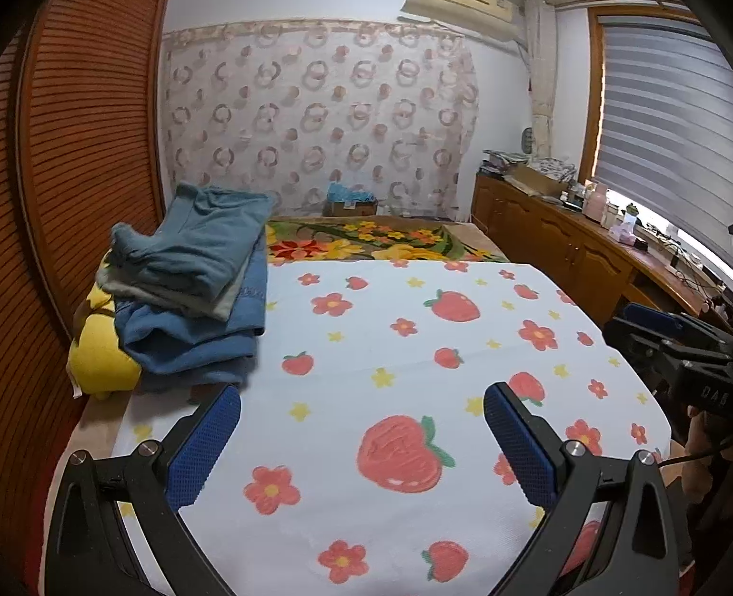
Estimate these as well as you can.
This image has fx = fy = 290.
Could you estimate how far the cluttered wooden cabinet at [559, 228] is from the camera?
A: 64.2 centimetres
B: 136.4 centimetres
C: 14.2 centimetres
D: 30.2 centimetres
B
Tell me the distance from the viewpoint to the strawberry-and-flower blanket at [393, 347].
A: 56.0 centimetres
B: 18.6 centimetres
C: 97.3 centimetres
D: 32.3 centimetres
D
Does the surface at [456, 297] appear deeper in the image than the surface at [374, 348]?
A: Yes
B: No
A
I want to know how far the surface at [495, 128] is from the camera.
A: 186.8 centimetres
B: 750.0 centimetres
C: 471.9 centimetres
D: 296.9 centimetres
A
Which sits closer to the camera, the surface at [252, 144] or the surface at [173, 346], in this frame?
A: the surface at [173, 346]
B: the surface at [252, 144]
A
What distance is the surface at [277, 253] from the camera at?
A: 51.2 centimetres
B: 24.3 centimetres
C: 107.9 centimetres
C
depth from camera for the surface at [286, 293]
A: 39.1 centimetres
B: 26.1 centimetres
A
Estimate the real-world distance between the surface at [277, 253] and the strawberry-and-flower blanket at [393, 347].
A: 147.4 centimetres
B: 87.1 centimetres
B
